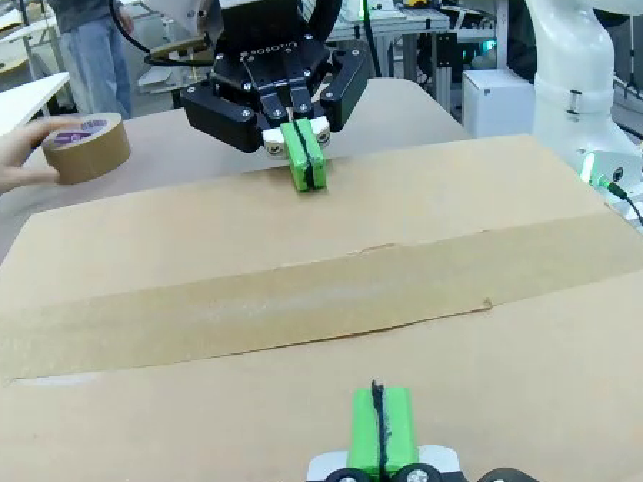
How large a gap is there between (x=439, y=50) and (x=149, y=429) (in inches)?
86.47

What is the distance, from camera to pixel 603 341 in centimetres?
17.8

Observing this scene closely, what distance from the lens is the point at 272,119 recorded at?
293mm

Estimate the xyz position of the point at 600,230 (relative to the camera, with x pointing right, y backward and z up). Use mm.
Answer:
(141, -235, 6)

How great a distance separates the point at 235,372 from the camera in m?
0.186

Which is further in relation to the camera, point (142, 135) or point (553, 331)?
point (142, 135)

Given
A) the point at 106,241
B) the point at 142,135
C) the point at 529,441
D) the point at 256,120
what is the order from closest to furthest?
the point at 529,441 → the point at 106,241 → the point at 256,120 → the point at 142,135

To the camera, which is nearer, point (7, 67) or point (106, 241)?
point (106, 241)

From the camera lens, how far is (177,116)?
0.734 metres

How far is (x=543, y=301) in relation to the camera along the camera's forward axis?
20.1 centimetres

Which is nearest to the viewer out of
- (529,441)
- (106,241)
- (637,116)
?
(529,441)

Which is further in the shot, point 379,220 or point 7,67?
point 7,67

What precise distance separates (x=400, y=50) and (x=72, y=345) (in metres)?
2.441

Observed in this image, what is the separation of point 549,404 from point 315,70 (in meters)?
0.246

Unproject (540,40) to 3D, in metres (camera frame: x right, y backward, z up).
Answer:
(0.288, -0.610, 0.268)

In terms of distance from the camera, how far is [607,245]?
22.5cm

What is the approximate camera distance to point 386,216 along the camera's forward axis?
0.262 meters

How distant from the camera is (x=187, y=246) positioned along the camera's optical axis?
0.257 m

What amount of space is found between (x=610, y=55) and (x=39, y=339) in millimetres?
689

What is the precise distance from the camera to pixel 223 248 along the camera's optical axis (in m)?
0.253

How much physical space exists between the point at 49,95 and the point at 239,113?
40.19 inches

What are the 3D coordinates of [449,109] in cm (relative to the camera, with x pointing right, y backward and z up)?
(58.5, -229.1, 61.0)

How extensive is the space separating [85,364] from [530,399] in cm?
17.3
